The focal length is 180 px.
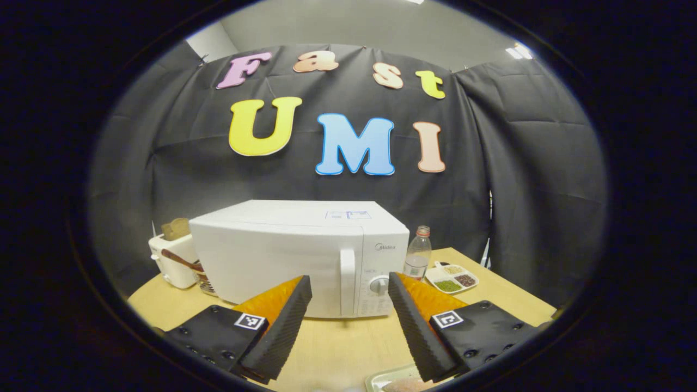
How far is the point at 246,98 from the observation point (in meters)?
0.621

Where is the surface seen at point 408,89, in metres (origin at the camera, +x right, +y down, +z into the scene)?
(0.361, -0.743, 0.807)

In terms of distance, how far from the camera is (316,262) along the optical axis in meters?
0.268

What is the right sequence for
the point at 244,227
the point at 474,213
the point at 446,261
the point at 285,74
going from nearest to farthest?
the point at 244,227, the point at 446,261, the point at 285,74, the point at 474,213

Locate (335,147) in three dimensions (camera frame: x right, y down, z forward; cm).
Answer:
(-5.4, -24.9, 72.3)

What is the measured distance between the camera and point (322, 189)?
0.725 metres

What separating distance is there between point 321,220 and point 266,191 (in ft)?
1.505

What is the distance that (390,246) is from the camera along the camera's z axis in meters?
0.265

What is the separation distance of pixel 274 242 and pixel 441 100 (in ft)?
4.071

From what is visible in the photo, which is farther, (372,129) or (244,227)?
(372,129)

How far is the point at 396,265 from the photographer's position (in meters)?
0.274

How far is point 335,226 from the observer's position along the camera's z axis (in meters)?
0.280

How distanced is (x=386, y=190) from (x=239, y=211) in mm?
614

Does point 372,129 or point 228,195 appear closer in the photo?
point 228,195

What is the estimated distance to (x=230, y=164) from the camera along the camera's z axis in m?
0.612

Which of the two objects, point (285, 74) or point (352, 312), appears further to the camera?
point (285, 74)

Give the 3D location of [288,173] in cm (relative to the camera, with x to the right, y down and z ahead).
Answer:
(-24.8, -11.8, 68.6)

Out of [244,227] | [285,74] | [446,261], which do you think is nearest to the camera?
[244,227]

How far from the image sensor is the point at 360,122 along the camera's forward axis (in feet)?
2.455

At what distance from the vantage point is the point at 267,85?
64.9 centimetres

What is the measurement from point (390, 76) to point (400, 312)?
1.196 meters

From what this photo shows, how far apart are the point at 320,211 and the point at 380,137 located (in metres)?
0.554

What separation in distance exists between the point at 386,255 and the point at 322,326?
9.86 inches
